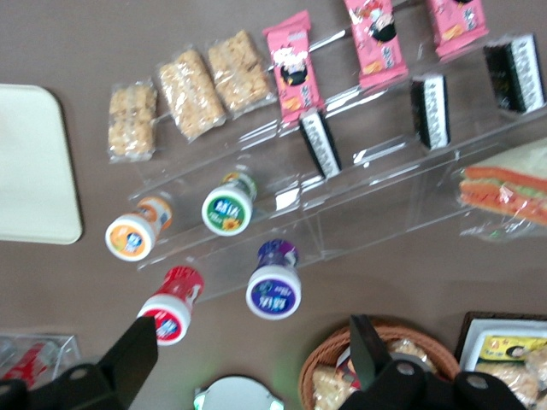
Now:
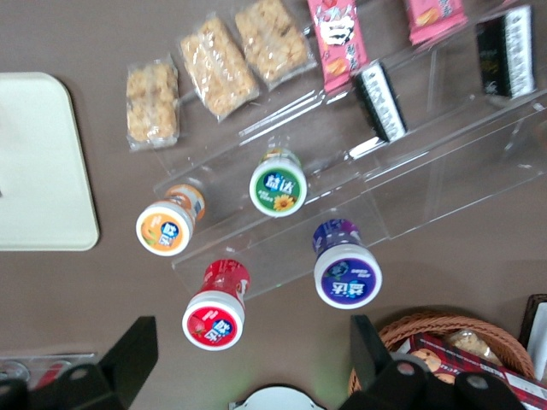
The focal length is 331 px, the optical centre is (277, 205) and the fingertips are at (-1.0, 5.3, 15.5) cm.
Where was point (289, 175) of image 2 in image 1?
[236, 202]
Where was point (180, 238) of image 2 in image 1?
[143, 247]
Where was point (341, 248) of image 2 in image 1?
[268, 269]
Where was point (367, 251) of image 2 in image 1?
[293, 272]
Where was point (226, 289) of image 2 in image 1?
[177, 294]
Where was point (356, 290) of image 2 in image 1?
[279, 305]
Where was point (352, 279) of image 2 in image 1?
[275, 296]
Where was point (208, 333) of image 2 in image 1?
[158, 330]
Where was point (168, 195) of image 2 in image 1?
[138, 206]
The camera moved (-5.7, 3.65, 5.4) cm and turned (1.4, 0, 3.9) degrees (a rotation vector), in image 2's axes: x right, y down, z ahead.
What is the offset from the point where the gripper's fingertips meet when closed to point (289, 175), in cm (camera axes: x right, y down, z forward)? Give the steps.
Match in image 1: (236, 202)
Lens distortion: small
With the camera's turn undone = (236, 202) rotated by (-1.4, 0, -3.9) degrees = (236, 213)
Shift in x = 236 − 289 = -53 px
Pixels from centre = 236 − 277 = -41 px
Depth = (focal length × move right − pixels from centre × move ahead) ÷ shift = (331 × (-5.7) − (-41) × 5.4) ÷ (-53) = (-1886.7 − (-221.4)) ÷ (-53) = -1665.3 ÷ (-53) = 31.4 cm
Right of the camera = (x − centre x) × depth ÷ focal length = (289 − 277) × 31.4 ÷ 331 = 1.1 cm
Down from the camera = (y − centre y) × depth ÷ focal length = (175 − 205) × 31.4 ÷ 331 = -2.8 cm
From the fingertips = (right, down, depth) − fingertips = (1.1, -2.8, 31.4) − (-1.0, 5.3, 15.5) = (2.1, -8.1, 15.9) cm
Would closing now pinch that exact spot? no
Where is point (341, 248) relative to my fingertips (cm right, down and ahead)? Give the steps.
Match in image 1: (268, 269)
Lens distortion: small
With the camera's turn undone = (268, 269) rotated by (-1.4, 0, -3.9) degrees = (273, 278)
Shift in x = 273 − 341 = -68 px
Pixels from centre = 273 − 277 = -4 px
Depth = (focal length × move right − pixels from centre × move ahead) ÷ shift = (331 × (-5.7) − (-4) × 5.4) ÷ (-68) = (-1886.7 − (-21.6)) ÷ (-68) = -1865.1 ÷ (-68) = 27.4 cm
Right of the camera = (x − centre x) × depth ÷ focal length = (341 − 277) × 27.4 ÷ 331 = 5.3 cm
Down from the camera = (y − centre y) × depth ÷ focal length = (248 − 205) × 27.4 ÷ 331 = 3.6 cm
From the fingertips = (right, down, depth) − fingertips = (5.3, 3.6, 27.4) − (-1.0, 5.3, 15.5) = (6.3, -1.7, 11.9) cm
Would closing now pinch that exact spot? no
